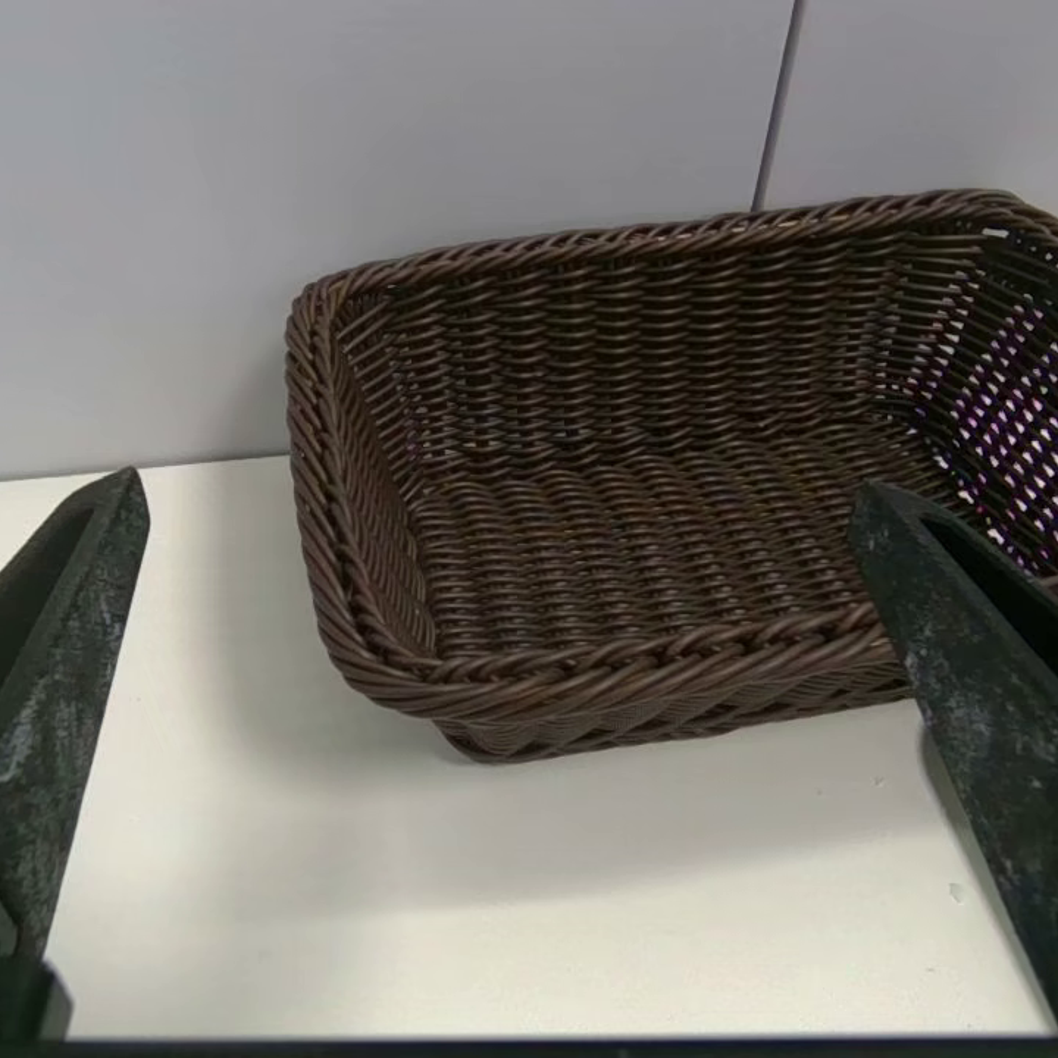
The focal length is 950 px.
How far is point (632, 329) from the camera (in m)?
0.381
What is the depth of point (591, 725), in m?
0.305
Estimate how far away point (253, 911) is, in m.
0.302
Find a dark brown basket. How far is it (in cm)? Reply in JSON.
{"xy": [603, 409], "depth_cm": 40.2}
